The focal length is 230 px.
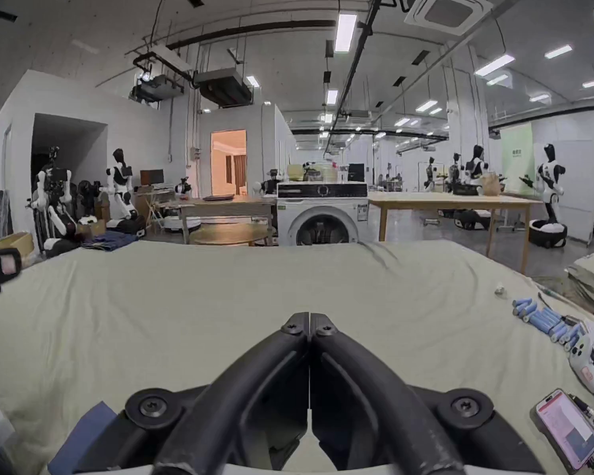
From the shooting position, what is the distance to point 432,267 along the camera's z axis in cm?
67.7

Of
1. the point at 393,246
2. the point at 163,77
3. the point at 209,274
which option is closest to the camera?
the point at 209,274

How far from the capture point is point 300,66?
22.039 feet

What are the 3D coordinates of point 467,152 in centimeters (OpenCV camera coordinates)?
(477.7, -227.3, 479.7)

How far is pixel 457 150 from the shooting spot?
4.997 meters

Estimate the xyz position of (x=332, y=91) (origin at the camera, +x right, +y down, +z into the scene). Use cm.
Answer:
(105.5, -441.8, 584.3)

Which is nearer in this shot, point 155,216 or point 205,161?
point 155,216

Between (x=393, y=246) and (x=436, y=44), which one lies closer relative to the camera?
(x=393, y=246)

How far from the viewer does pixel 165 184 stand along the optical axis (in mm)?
5423

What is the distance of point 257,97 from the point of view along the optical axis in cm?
819.8

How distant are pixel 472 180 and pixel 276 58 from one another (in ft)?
23.286

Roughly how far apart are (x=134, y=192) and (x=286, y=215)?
4474 mm

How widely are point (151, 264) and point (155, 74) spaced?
605.2 centimetres

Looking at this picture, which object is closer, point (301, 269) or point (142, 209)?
point (301, 269)

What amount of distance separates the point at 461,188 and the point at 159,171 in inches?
244.04

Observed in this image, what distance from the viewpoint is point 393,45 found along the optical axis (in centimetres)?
488.0

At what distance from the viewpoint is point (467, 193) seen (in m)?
1.698

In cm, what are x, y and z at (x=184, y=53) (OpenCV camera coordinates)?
(-327.1, -502.4, 440.0)

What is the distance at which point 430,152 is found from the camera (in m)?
6.877

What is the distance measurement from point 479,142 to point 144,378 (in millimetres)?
7525

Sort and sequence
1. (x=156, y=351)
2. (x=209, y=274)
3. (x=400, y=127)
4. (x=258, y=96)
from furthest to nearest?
(x=258, y=96), (x=400, y=127), (x=209, y=274), (x=156, y=351)

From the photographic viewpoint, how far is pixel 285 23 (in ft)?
8.906

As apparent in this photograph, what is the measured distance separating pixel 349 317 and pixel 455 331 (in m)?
0.237
